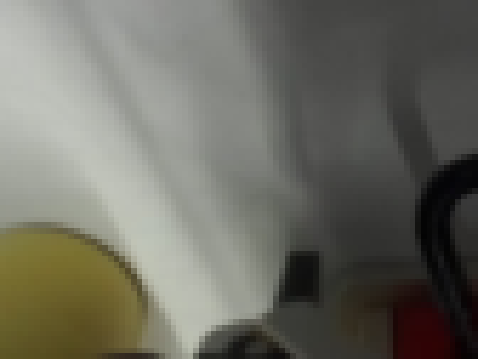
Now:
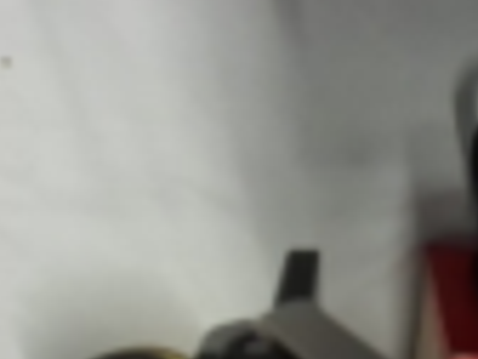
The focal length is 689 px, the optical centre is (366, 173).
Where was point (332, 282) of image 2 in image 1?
[259, 89]
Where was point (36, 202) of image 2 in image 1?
out of view
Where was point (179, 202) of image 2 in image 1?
out of view
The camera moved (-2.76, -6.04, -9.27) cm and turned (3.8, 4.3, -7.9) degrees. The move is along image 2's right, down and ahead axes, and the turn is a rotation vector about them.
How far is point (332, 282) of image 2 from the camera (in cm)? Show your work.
Same point in image 1: (259, 89)
Lens distortion: small
Without the rotation = (259, 89) rotated by (-3.8, -4.3, 7.9) degrees = (216, 117)
Parallax in y = 117 - 282 = -165 px
Pixels from centre = 117 - 173 = -56 px
Depth = (focal length × move down - pixels from centre × move ahead) / parallax = (689 × (-6.04) - (-56) × (-9.27)) / (-165) = (-4161.56 - 519.12) / (-165) = -4680.68 / (-165) = 28.4 cm
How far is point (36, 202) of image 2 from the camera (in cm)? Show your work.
Same point in image 1: out of view, so can't triangulate
Estimated depth ≈ 27.1 cm
